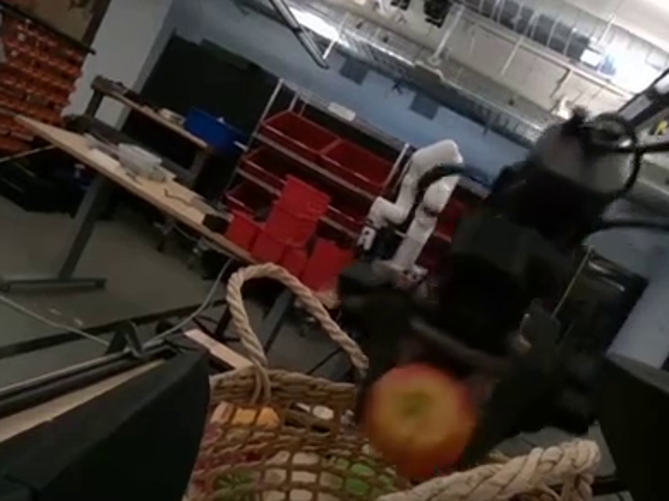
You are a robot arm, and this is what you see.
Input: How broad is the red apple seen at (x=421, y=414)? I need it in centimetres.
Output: 5.7 centimetres
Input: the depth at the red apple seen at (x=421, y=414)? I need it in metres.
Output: 0.291 metres
